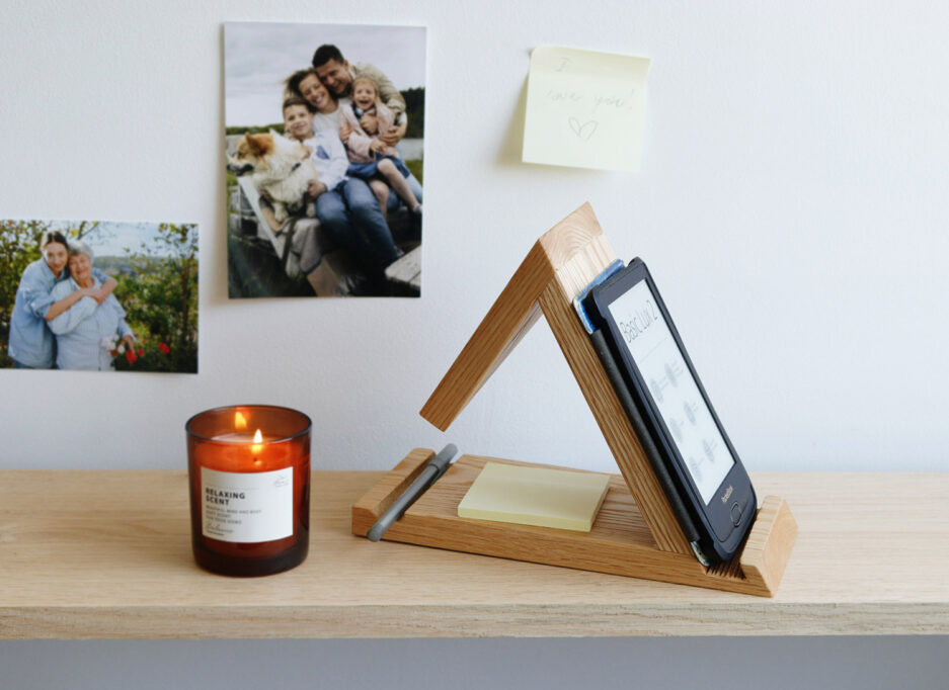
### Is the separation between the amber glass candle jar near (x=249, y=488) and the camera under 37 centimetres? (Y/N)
N

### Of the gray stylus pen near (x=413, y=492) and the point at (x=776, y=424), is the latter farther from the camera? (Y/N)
Y

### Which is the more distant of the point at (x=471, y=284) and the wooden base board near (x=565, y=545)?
the point at (x=471, y=284)

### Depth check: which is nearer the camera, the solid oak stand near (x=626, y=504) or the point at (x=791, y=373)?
the solid oak stand near (x=626, y=504)

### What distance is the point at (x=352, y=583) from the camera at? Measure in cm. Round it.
about 72 centimetres

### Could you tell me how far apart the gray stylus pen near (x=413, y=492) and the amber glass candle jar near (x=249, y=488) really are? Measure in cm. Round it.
about 11 centimetres

